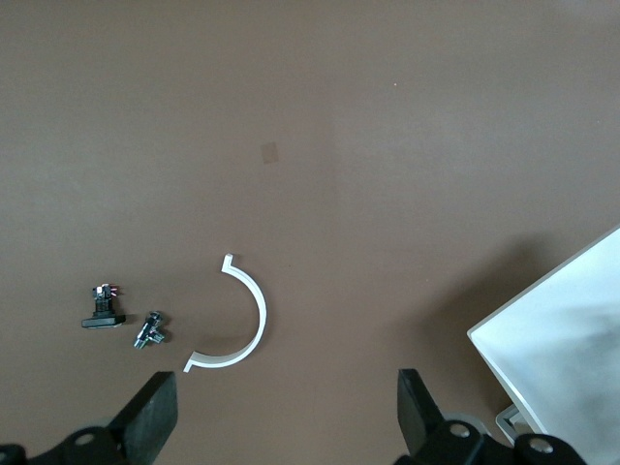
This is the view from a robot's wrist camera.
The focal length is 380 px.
**Question:** Is pixel (49, 176) more distant from the camera than 110 cm? True or false?
**Answer:** false

**Question:** Can you tell how far pixel (374, 265) is from the camera? I need it in centimeters. Roughly is fine. Tell me briefly.
**Answer:** Estimated at 59 cm.

**Question:** distance from camera to pixel (99, 125)? I need it in centimeters. Roughly is fine. Answer in a sentence.
**Answer:** I'd estimate 56 cm.

**Question:** Pixel (99, 125) from pixel (216, 418), distance? I need it in centimeters. Roughly is fine. Tell me briefly.
**Answer:** Around 49 cm.

**Question:** Would you say pixel (6, 127) sits under 130 cm away from the camera? True or false?
**Answer:** true

**Question:** Please estimate how far pixel (194, 59) lies from pixel (222, 36). I need it in centimeters. Roughly is fine. Tell me briefly.
**Answer:** approx 5 cm

